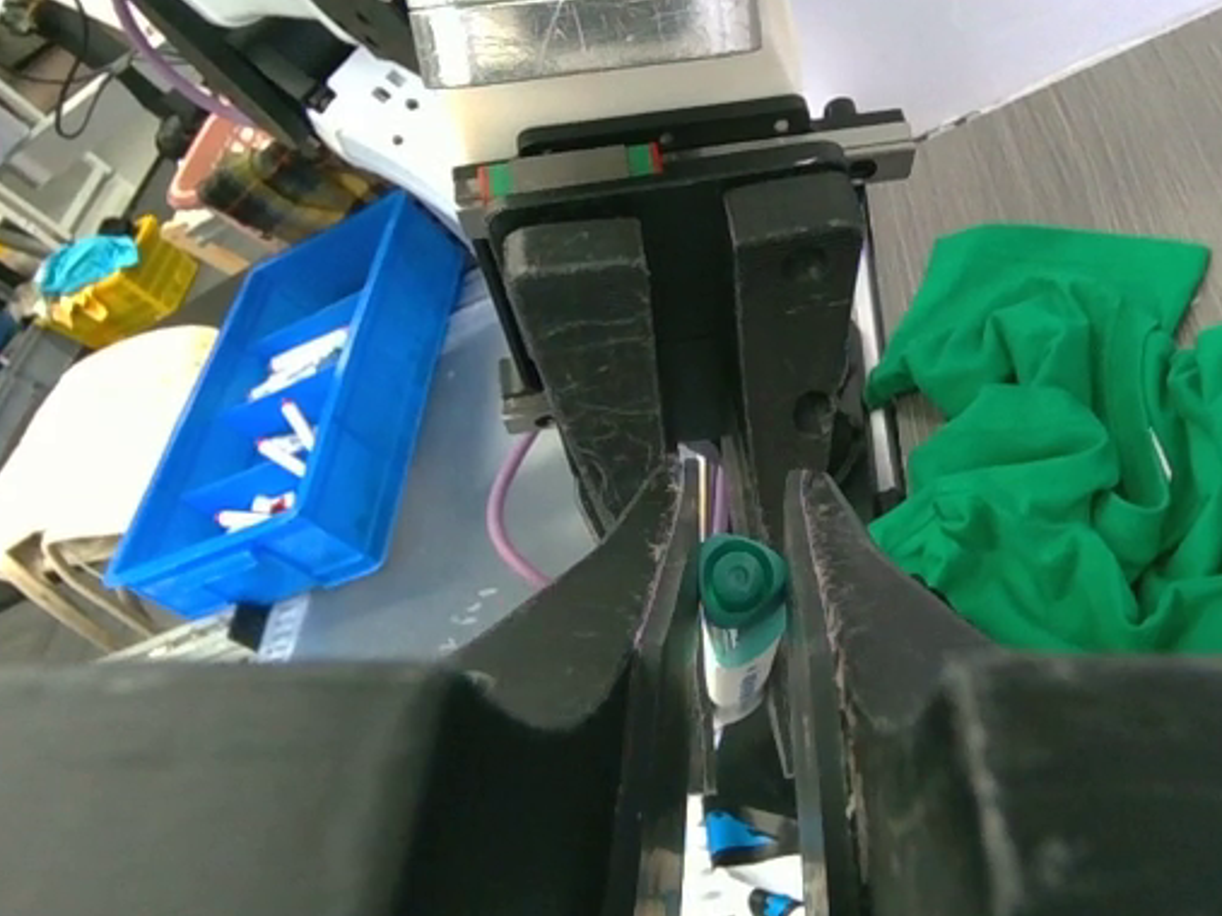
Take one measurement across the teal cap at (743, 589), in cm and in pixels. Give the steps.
Real span ≈ 1.0 cm
Edges: (743, 538), (743, 627)
Span in pixels = 627 - 538 = 89 px
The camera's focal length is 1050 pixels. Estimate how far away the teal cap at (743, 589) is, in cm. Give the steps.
Distance from the camera = focal length × real span / span in pixels = 1050 × 1.0 / 89 = 11.8 cm
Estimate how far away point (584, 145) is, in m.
0.17
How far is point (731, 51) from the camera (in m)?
0.13
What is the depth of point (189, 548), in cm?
69.8
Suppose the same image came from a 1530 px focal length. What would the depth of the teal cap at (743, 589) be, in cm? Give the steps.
Distance from the camera = focal length × real span / span in pixels = 1530 × 1.0 / 89 = 17.2 cm
